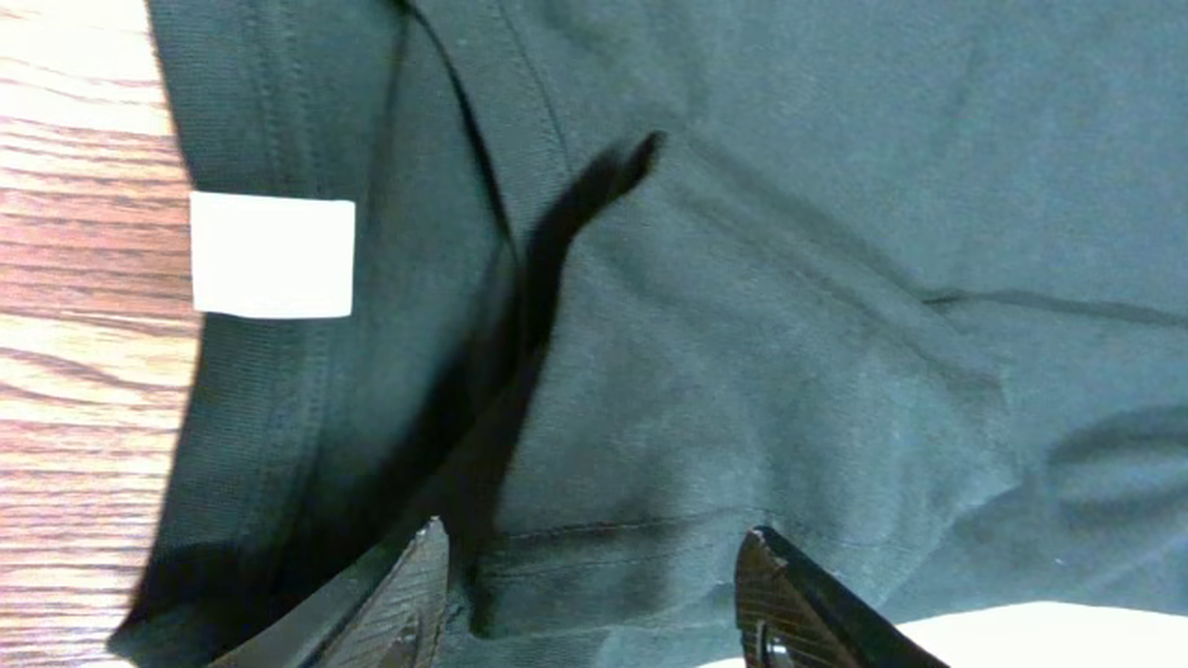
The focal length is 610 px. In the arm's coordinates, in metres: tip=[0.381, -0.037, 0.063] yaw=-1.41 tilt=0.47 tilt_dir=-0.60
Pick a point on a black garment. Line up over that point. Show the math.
Black garment: at (830, 203)
Spot straight below the gripper: (528, 461)
Offset right in the picture ≈ 0.101 m
Offset up in the picture ≈ 0.064 m
Picture right, in the arm's axes = (cos(yaw), sin(yaw)) = (cos(-1.41), sin(-1.41)) = (0.160, -0.987)
Picture up, in the arm's axes = (-sin(yaw), cos(yaw)) = (0.987, 0.160)
Move = offset right * picture right + offset up * picture up = 0.101 * (0.160, -0.987) + 0.064 * (0.987, 0.160) = (0.079, -0.089) m
Target = tip + move = (0.381, -0.037) + (0.079, -0.089) = (0.460, -0.126) m
Length of the move = sqrt(0.079^2 + (-0.089)^2) = 0.119 m
Lined up before the move (within 0.02 m)? 0.119 >= 0.02, so no
